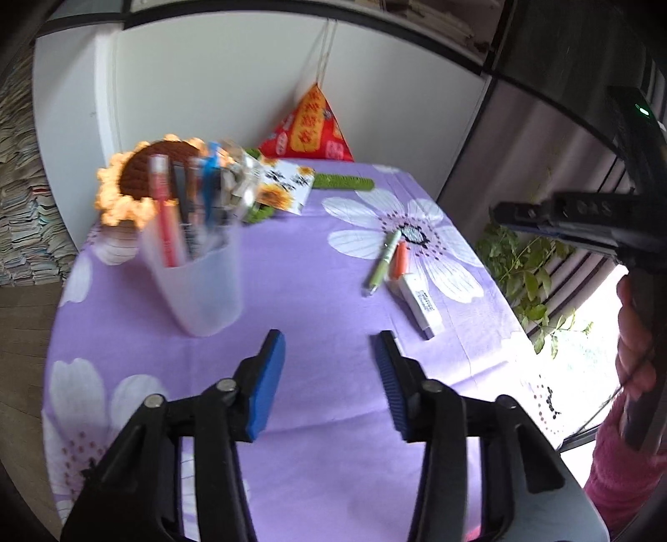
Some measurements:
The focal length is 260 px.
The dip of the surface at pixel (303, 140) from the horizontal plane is 61 degrees.
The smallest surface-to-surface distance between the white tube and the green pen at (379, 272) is 1.8 cm.
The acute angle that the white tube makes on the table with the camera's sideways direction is 68 degrees.
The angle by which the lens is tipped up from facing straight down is 43 degrees.
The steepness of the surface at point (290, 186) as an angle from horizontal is 8 degrees.
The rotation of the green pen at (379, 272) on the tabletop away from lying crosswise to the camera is 66 degrees.
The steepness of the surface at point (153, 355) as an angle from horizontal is 0 degrees.
